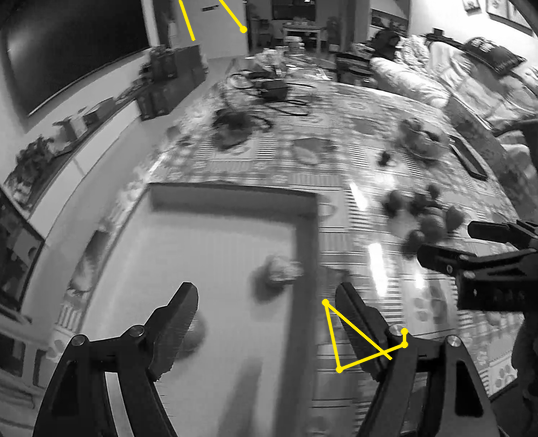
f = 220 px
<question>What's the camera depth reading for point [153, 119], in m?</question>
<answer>roughly 1.752m</answer>
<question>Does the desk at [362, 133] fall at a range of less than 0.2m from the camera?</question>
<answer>no</answer>
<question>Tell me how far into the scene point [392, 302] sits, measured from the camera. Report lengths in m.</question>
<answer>roughly 0.179m</answer>
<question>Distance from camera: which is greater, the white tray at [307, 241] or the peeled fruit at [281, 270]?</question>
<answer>the white tray</answer>
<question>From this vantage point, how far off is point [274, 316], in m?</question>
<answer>roughly 0.177m</answer>
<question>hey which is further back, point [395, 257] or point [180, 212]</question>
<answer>point [180, 212]</answer>
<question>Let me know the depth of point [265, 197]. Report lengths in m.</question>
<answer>roughly 0.237m</answer>
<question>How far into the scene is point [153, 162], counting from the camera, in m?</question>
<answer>roughly 0.301m</answer>
